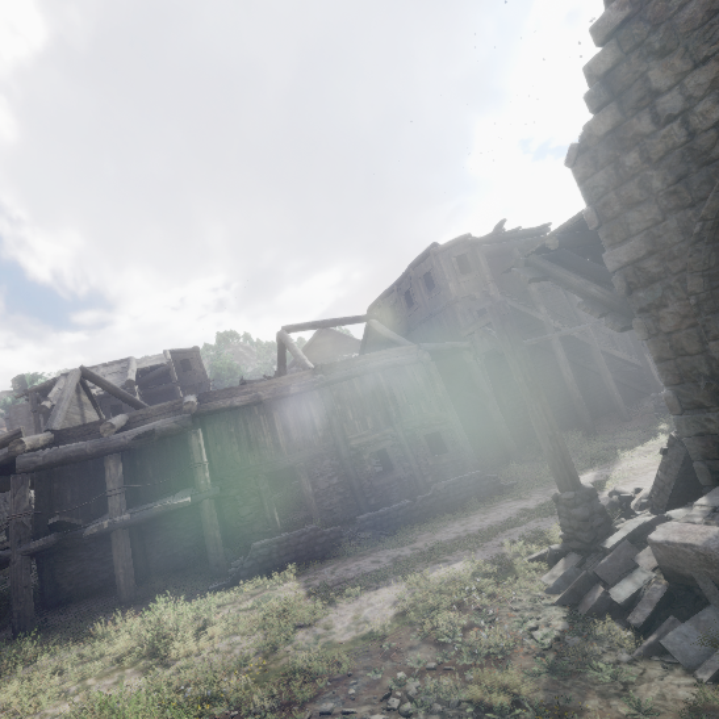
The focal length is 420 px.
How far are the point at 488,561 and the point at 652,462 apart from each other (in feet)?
26.1

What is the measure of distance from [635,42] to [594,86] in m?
0.67

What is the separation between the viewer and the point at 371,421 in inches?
651

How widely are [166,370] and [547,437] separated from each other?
28.1 m

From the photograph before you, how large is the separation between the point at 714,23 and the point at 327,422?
45.0 ft

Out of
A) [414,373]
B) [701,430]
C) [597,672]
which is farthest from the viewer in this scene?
[414,373]

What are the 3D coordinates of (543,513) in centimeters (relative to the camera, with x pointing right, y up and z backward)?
(439, -368, -1024)

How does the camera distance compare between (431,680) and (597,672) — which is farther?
(431,680)

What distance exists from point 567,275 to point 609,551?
16.7ft

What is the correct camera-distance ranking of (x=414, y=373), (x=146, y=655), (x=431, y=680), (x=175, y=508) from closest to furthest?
(x=431, y=680), (x=146, y=655), (x=175, y=508), (x=414, y=373)

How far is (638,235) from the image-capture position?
272 inches

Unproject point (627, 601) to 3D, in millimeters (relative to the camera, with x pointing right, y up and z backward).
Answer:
(3426, -3096, -5520)

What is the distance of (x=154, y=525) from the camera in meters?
13.5

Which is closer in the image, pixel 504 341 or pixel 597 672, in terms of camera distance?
pixel 597 672

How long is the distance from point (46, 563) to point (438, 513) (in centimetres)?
1179

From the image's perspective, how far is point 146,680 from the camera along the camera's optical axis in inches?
243

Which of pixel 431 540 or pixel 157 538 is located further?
pixel 157 538

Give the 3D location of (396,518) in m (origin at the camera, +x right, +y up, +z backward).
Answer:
(1.06, -4.65, -12.37)

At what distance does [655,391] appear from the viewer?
62.8ft

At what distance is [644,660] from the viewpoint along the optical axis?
4710 millimetres

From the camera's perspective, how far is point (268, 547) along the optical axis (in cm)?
1102

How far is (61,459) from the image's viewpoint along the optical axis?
11.3 metres

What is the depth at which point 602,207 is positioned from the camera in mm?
7267
